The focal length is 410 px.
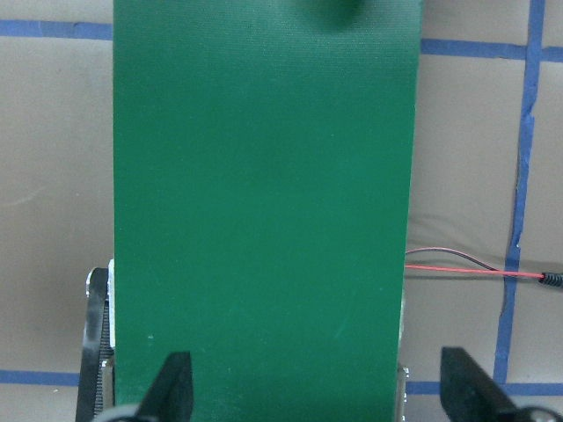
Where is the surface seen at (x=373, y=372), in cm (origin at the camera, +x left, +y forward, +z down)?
(-4.6, 21.5, 8.7)

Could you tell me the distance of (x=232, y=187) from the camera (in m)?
0.203

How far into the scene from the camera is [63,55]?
0.264m

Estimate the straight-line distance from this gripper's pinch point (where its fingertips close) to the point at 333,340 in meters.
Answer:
0.056

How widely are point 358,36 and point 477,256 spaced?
17.5 centimetres

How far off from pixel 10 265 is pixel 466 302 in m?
0.318

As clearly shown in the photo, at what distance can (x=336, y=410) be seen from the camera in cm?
21.8

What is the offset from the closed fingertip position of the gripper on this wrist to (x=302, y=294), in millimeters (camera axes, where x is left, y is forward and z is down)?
(3, 50, -16)

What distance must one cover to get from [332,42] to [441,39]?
4.36 inches

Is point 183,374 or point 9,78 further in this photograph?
point 9,78

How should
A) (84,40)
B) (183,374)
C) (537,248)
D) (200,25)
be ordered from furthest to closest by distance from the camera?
(537,248) → (84,40) → (200,25) → (183,374)

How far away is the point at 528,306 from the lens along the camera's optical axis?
288 millimetres

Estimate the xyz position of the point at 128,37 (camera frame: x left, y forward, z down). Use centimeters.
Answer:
(7.5, 19.3, -8.1)

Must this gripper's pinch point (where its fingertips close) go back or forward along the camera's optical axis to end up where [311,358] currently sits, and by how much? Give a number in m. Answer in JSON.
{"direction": "forward", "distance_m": 0.054}

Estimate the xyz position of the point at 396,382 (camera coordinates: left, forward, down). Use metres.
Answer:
(-0.058, 0.217, 0.093)

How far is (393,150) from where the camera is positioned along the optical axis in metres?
0.201

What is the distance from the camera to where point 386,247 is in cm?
20.7

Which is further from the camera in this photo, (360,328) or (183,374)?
(360,328)

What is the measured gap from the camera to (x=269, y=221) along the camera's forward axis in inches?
8.08

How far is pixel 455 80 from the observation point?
0.270 meters

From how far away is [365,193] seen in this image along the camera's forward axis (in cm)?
20.4

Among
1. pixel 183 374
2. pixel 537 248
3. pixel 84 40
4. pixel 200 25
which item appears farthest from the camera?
pixel 537 248

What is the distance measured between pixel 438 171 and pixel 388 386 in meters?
0.143

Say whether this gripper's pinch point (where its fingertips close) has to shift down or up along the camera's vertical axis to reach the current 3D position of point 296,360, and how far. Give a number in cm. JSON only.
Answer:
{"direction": "down", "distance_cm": 2.0}

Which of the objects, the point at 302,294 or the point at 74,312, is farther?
the point at 74,312

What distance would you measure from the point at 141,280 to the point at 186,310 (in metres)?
0.027

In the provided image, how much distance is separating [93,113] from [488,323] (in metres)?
0.308
